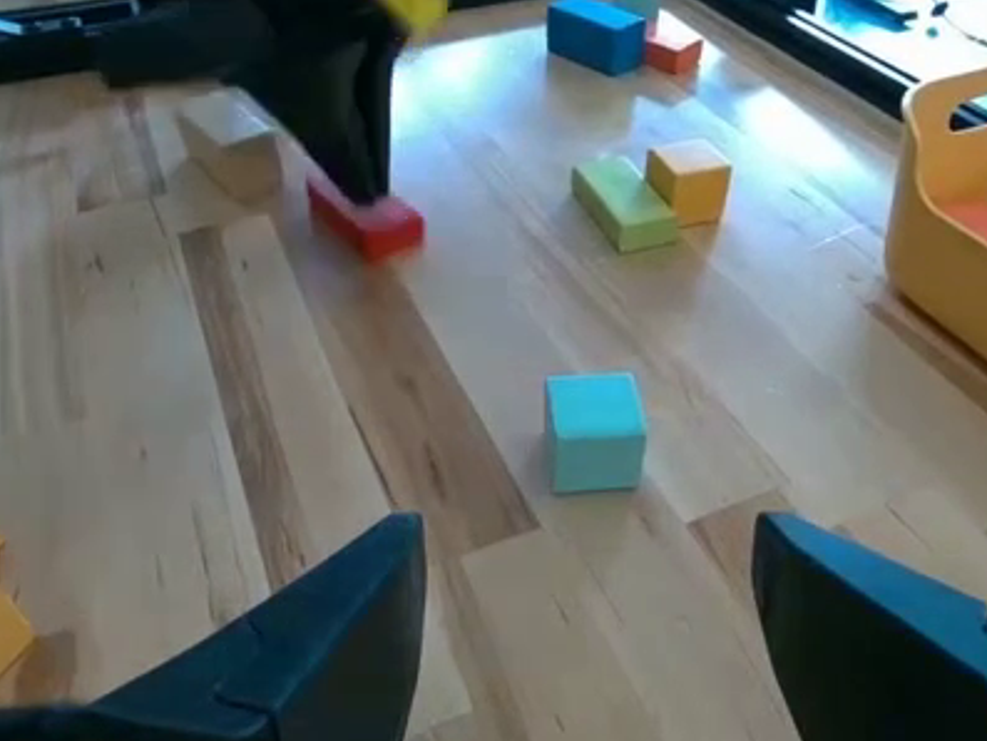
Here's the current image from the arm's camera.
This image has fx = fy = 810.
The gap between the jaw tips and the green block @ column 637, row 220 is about 28.6 cm.
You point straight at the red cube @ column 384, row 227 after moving 7.4 cm to the left and 0.3 cm up.
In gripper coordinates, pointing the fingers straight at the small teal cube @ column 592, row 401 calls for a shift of 1.2 cm to the right and 3.6 cm down.
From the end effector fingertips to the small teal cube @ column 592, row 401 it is 16.0 cm.
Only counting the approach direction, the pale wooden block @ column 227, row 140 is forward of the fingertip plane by 31.9 cm.
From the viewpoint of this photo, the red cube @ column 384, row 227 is 36.6 cm away.
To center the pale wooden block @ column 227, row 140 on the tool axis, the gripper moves 15.6 cm to the left and 4.0 cm up.
